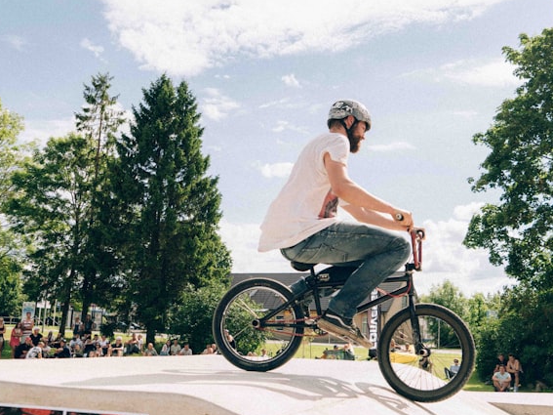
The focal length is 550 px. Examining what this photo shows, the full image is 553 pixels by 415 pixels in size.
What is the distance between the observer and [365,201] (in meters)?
4.26

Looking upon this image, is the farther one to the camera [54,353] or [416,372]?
[54,353]

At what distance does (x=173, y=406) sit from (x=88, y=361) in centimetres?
319

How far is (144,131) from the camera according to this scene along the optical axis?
38508 mm

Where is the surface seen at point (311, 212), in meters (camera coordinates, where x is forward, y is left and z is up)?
(4.44, -0.29, -0.04)

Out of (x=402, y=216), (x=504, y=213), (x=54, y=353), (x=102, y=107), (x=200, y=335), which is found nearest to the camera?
(x=402, y=216)

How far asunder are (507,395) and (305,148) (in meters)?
4.01

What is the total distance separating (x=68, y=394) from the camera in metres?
3.38

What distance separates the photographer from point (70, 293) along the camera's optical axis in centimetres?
3779

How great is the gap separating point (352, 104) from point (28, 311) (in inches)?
888

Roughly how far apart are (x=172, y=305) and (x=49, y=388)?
109 ft

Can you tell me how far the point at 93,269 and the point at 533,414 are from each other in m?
34.5

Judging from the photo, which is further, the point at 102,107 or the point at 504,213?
the point at 102,107

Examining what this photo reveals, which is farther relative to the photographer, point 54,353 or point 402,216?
point 54,353

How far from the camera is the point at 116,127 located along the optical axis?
41435 mm

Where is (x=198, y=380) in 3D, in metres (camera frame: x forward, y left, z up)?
(3.94, 0.54, -1.21)

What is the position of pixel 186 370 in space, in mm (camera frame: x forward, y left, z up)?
(4810, 757, -1396)

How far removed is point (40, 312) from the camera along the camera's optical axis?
56147 mm

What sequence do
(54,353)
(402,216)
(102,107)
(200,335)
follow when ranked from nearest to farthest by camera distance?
(402,216) < (54,353) < (200,335) < (102,107)

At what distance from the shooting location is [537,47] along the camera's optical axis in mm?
26699

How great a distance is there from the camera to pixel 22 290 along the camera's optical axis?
3923 cm

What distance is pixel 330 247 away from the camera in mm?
4363

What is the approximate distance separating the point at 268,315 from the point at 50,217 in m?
37.0
